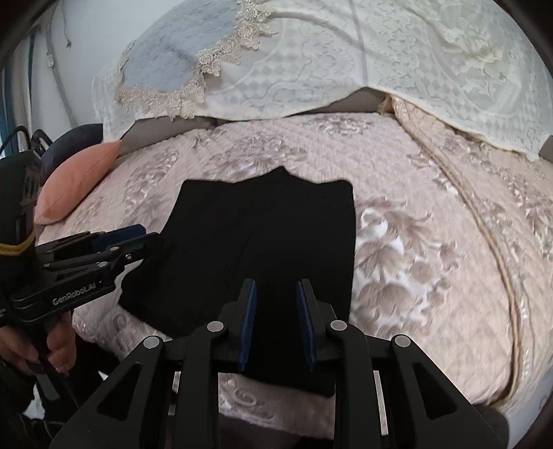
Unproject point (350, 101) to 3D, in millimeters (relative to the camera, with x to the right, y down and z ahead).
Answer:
(188, -322, 428)

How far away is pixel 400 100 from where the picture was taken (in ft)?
1.169

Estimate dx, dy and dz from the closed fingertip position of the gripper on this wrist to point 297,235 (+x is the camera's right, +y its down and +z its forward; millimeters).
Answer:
(19, -34, 61)

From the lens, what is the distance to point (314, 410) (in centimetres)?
10.9

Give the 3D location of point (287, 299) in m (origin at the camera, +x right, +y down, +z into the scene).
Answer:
(0.010, 0.050, 0.151)

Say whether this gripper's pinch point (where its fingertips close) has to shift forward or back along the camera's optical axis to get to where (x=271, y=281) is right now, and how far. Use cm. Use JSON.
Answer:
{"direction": "forward", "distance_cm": 3.2}

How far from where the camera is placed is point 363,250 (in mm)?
179

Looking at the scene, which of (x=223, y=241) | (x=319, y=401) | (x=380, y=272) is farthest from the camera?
(x=223, y=241)

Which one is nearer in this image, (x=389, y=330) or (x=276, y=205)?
(x=389, y=330)

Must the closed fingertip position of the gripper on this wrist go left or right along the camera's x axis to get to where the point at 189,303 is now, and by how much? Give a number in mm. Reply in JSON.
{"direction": "left", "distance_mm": 71}

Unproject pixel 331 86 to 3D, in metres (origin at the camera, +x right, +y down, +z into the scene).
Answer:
(0.138, -0.350, 0.414)

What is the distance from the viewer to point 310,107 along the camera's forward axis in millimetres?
466

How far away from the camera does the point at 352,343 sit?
0.214 ft

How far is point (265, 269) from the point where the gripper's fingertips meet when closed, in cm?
4.2

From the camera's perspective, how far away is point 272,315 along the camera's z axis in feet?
0.473

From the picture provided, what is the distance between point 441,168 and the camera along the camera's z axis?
23.6 centimetres

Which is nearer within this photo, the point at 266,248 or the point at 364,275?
the point at 364,275

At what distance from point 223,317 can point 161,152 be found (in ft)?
2.107

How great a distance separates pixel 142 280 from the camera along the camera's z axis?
0.617ft

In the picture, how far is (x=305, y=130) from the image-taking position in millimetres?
403

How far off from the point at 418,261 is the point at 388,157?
0.192 m

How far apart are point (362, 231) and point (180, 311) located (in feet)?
0.588

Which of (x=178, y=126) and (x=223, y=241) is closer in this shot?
(x=223, y=241)

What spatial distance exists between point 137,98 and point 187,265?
78.2 cm

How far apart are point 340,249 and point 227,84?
56.8 cm

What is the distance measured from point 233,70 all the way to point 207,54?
3.90 inches

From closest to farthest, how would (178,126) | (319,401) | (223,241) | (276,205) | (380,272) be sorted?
(319,401), (380,272), (223,241), (276,205), (178,126)
